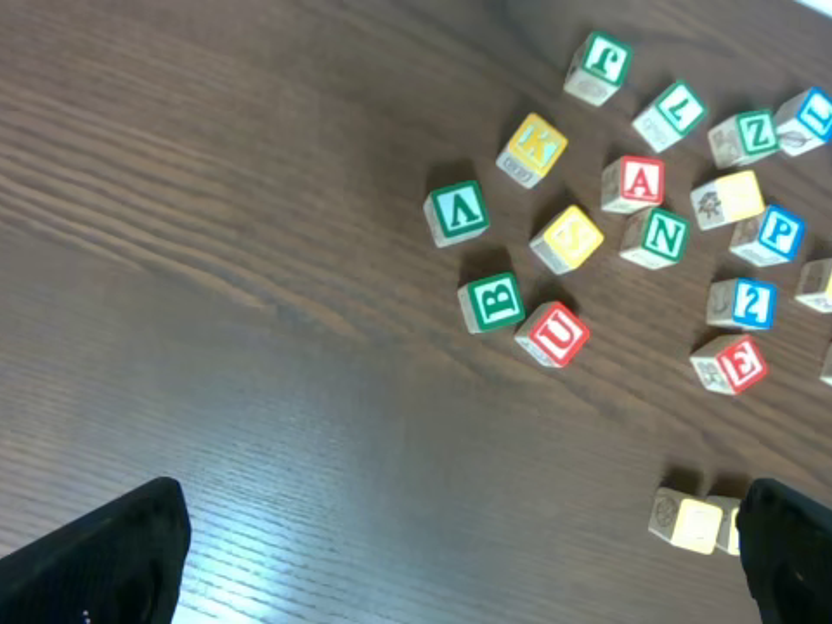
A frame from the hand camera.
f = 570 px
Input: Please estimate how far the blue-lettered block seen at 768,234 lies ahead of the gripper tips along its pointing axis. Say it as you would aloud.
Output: twelve inches
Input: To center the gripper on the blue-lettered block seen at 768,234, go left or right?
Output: right
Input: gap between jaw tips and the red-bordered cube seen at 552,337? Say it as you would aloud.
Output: ten inches
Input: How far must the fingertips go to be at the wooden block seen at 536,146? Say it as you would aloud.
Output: twelve inches
